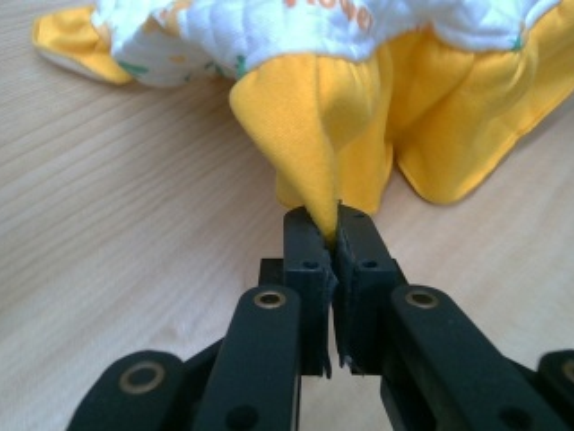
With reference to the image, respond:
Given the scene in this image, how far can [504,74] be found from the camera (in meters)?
0.151

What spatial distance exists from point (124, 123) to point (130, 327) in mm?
107

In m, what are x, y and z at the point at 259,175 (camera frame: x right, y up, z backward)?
(-0.014, 0.020, -0.195)

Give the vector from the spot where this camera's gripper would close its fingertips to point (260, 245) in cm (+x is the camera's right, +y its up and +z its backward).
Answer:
(-2.0, -0.6, -6.2)

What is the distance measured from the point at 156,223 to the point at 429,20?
139mm

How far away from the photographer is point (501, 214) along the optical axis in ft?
0.652

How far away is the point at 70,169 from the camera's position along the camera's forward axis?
184 mm

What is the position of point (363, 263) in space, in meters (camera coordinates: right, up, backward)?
(0.016, -0.010, -0.081)

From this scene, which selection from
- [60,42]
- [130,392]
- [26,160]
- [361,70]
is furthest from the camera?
[60,42]

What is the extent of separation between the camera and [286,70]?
0.094 metres

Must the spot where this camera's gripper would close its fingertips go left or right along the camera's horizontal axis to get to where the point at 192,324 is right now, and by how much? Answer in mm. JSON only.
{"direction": "left", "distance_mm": 46}

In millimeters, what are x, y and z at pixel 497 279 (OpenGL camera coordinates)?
(98, -30, -180)

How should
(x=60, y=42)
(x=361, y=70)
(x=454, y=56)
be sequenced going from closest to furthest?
(x=361, y=70) → (x=454, y=56) → (x=60, y=42)

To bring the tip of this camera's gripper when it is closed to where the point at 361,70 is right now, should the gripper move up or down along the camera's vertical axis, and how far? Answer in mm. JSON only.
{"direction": "up", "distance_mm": 46}

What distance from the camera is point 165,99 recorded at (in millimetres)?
213

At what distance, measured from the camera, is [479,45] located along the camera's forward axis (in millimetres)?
147

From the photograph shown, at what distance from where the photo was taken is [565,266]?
18.7 centimetres

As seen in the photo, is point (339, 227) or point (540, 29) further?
point (540, 29)

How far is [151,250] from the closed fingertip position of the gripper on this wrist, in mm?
88

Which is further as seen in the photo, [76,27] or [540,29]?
[76,27]

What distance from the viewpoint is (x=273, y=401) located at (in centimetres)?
5.1

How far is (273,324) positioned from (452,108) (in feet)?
0.454

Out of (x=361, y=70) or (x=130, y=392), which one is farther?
(x=361, y=70)

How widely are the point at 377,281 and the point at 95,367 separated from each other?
119 mm

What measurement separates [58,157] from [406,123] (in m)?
0.167

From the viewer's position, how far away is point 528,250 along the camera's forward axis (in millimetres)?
190

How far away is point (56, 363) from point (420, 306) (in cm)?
13.7
